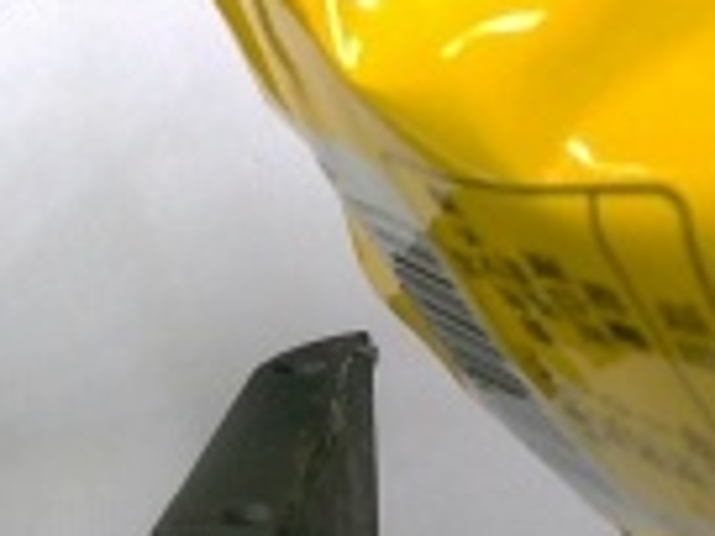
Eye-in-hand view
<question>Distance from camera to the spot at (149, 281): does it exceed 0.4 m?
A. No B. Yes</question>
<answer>A. No</answer>
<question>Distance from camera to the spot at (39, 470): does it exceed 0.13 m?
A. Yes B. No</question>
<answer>A. Yes</answer>
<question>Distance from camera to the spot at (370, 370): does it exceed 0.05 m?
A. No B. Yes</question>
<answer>B. Yes</answer>
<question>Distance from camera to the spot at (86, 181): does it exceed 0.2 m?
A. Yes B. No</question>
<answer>A. Yes</answer>
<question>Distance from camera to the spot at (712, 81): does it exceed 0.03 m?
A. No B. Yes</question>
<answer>B. Yes</answer>
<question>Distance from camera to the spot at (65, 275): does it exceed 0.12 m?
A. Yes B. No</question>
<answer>A. Yes</answer>
